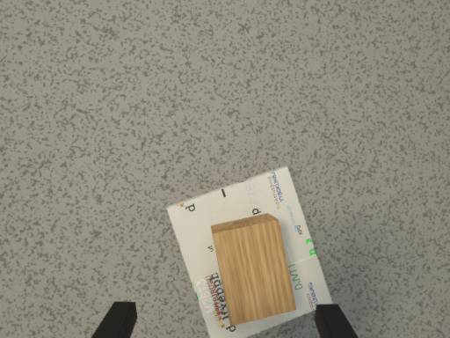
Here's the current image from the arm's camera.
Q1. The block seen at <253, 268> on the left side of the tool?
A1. nope

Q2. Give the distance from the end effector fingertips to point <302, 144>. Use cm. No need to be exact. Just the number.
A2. 18

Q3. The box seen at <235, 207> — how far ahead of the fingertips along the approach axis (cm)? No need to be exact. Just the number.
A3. 12

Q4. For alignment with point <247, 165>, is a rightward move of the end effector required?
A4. yep

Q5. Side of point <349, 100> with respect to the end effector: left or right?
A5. right

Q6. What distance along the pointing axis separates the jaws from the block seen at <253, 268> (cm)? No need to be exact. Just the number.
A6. 7

